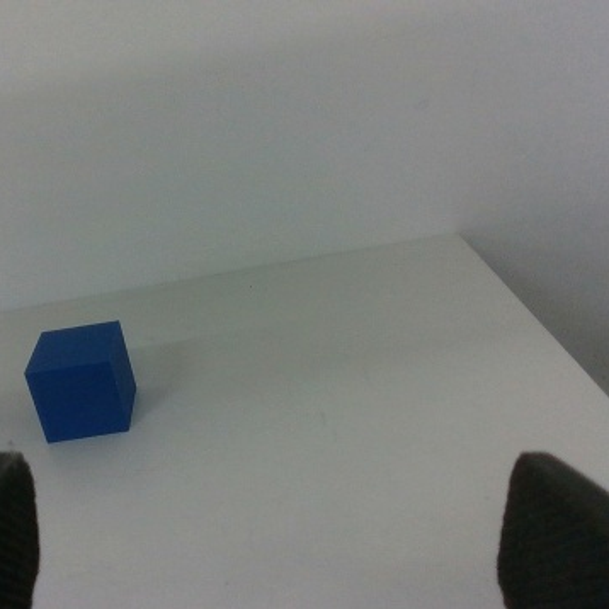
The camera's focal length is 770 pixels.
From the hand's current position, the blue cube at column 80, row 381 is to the left.
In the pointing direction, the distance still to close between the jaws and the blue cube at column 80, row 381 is 11.9 in.
